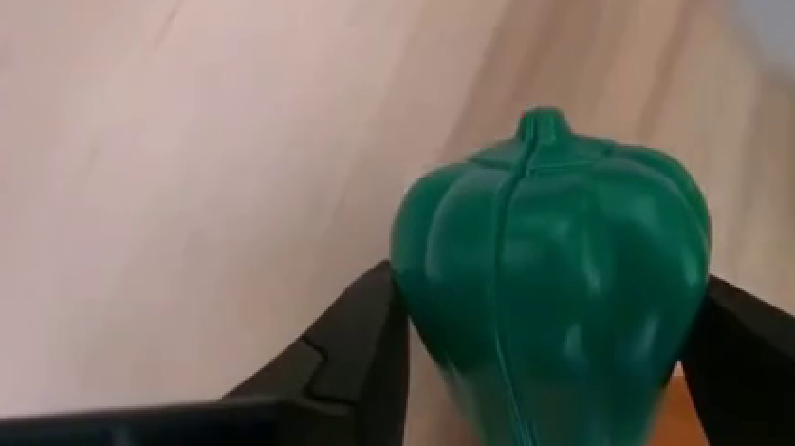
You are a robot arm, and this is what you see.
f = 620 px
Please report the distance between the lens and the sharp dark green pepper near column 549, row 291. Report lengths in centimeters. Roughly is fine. 8 centimeters
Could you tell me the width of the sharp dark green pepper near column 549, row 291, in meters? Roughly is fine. 0.04 meters
